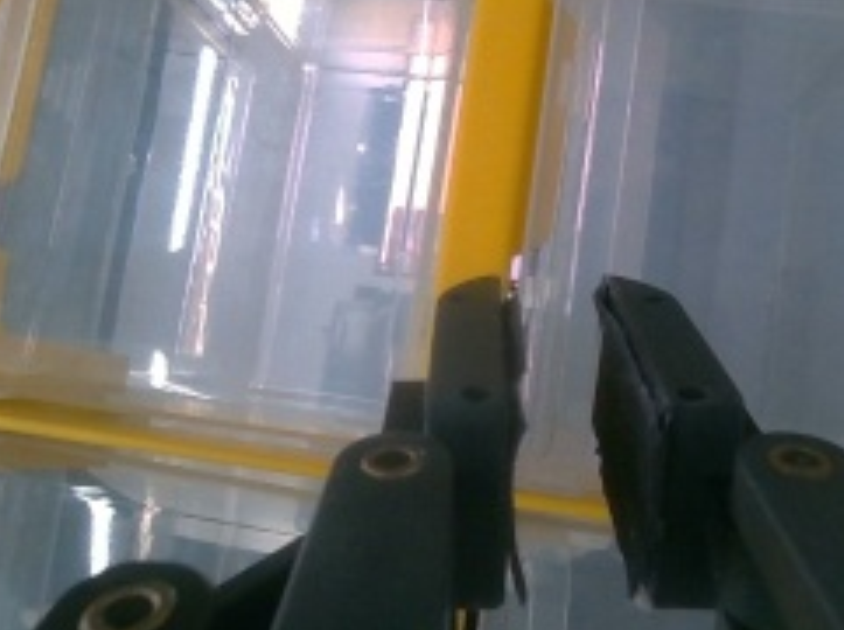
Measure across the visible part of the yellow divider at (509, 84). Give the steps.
Real span: about 1.0 cm
Edge pixels: (464, 79), (541, 88)
Span in pixels = sqrt((541 - 464)^2 + (88 - 79)^2) = 78 px
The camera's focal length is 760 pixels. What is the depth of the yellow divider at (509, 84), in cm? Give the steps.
Distance = focal length * real span / span in pixels = 760 * 1.0 / 78 = 9.7 cm
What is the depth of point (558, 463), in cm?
9.4
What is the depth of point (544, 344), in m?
0.096
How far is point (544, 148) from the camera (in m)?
0.099
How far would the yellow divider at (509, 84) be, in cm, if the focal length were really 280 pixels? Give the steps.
Distance = focal length * real span / span in pixels = 280 * 1.0 / 78 = 3.6 cm
